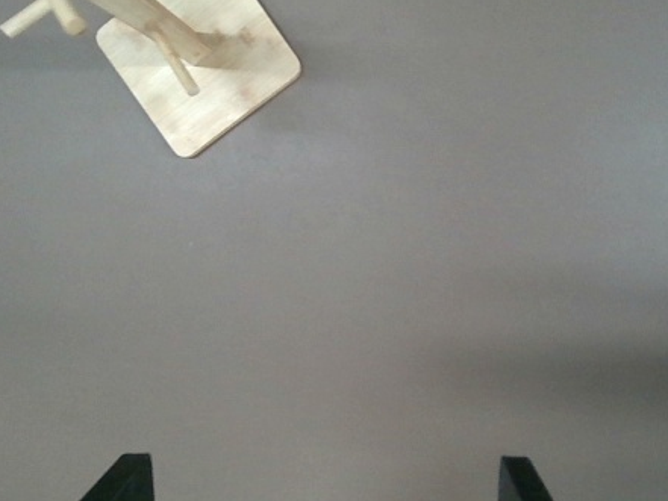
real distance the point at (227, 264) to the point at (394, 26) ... 302 millimeters
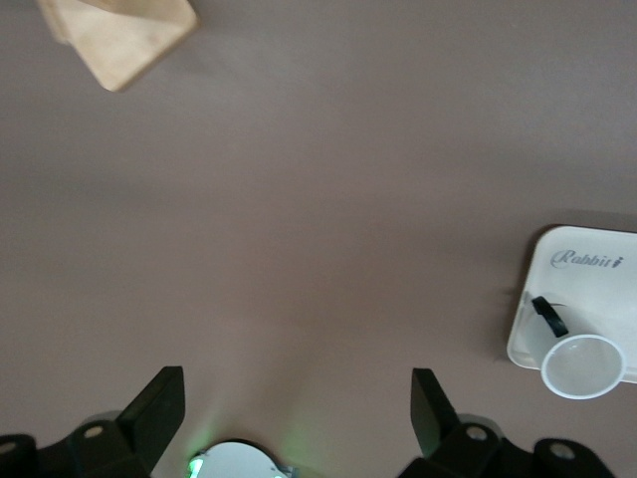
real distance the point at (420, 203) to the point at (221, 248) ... 296 millimeters
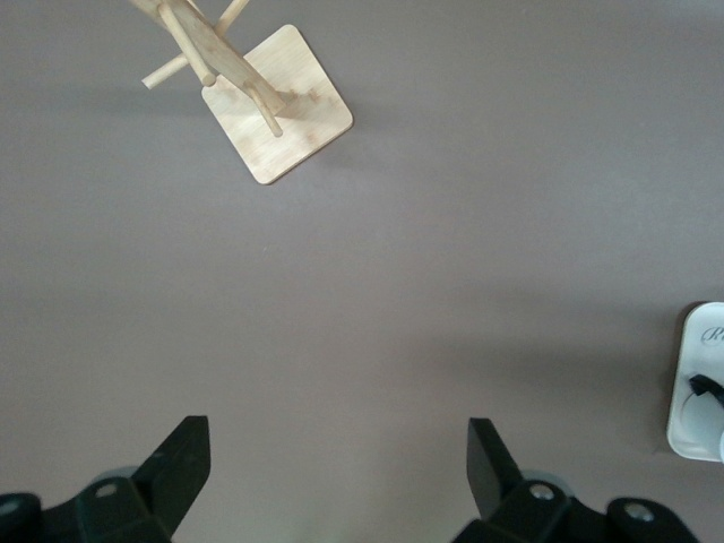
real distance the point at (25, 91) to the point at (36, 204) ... 165 millimeters
